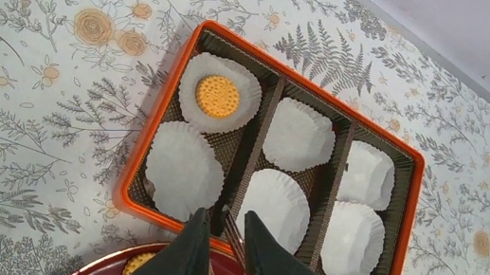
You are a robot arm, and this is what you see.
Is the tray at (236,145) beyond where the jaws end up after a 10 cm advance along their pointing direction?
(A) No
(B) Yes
(B) Yes
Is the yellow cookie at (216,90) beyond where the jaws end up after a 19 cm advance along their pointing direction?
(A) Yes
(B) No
(A) Yes
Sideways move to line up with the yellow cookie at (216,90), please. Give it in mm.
17 mm to the left
